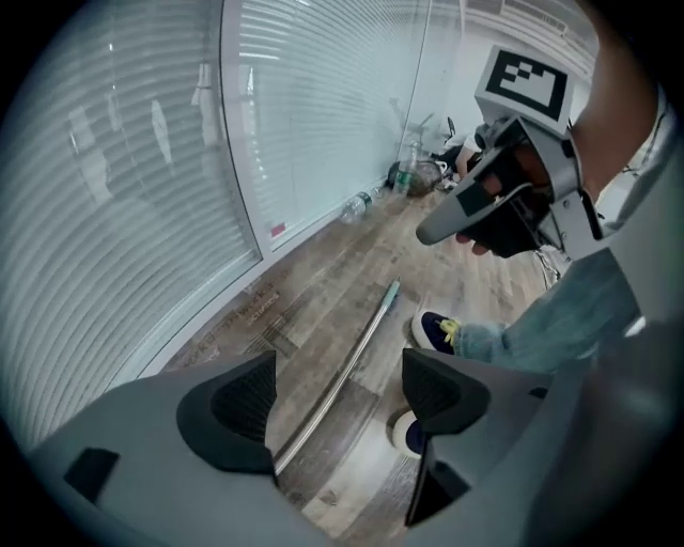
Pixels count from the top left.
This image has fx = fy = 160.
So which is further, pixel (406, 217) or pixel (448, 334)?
Pixel (406, 217).

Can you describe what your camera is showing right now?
A long metal pole lies on a wood-look floor between gripper jaws, beside a glass wall with blinds, with clear plastic bottles further back and a person in jeans holding another gripper.

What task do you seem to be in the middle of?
Possibly picking up a pole from the floor

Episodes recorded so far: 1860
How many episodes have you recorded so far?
1860 episodes

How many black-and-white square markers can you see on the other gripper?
One

